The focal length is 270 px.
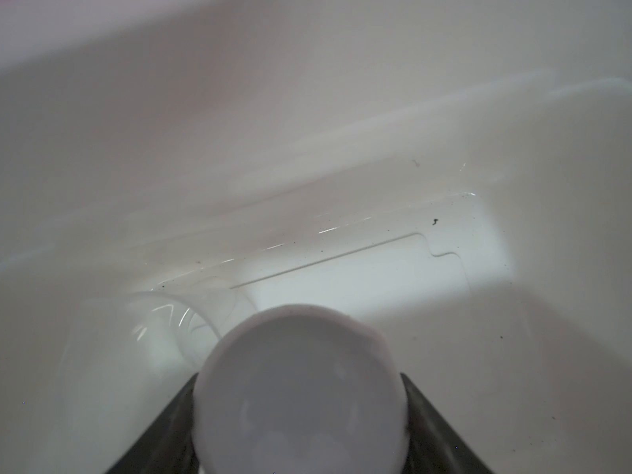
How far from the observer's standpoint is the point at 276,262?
0.203 metres

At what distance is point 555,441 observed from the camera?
0.197 m

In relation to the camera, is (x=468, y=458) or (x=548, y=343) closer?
(x=468, y=458)

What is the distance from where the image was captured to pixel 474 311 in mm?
204

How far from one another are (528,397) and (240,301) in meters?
0.216

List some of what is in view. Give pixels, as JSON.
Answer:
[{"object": "small white dish", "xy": [297, 369]}, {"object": "clear glass vessel", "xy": [190, 324]}]

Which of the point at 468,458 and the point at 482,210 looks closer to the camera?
the point at 468,458

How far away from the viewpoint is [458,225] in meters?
0.210

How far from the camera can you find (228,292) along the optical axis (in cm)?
20.0

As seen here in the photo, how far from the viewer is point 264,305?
0.200 m

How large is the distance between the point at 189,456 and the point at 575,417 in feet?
0.843

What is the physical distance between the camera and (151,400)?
0.630ft

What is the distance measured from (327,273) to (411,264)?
64 mm

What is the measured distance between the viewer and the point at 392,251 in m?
0.207

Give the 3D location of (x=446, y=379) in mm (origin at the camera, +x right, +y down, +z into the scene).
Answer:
(92, 95, 198)

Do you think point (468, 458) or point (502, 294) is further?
point (502, 294)

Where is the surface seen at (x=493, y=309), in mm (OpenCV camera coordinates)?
(129, 50, 205)

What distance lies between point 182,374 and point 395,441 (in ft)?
0.573
